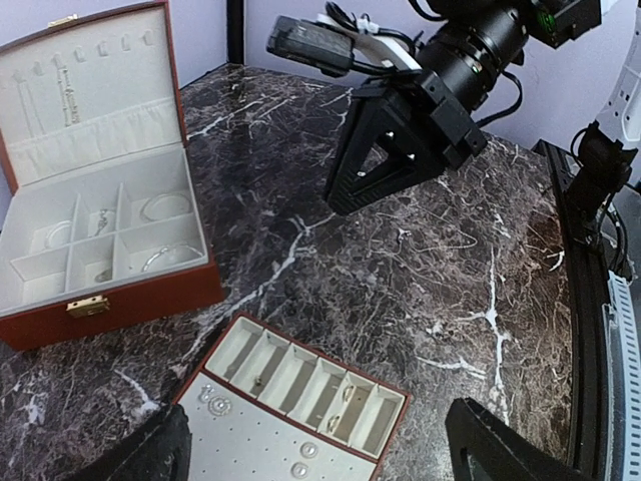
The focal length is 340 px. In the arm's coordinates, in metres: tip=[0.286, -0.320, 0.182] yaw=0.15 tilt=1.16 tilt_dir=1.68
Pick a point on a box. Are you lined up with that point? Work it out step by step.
Box: at (105, 251)
Going straight down, the gripper lands at: (301, 465)
Error right in the picture ≈ -0.203 m
Error up in the picture ≈ 0.180 m
Picture right, in the arm's axes = (cos(yaw), sin(yaw)) = (cos(0.15), sin(0.15)) = (0.989, 0.149)
Picture up, in the arm's axes = (-sin(yaw), cos(yaw)) = (-0.149, 0.989)
Move = error right · picture right + error up · picture up = -0.203 · (0.989, 0.149) + 0.180 · (-0.149, 0.989) = (-0.228, 0.148) m
New position = tip + move = (0.286, -0.320) + (-0.228, 0.148) = (0.058, -0.172) m
Distance to move = √((-0.228)² + 0.148²) = 0.272 m
Lined up (within 0.02 m)? 0.272 ≥ 0.02, so no
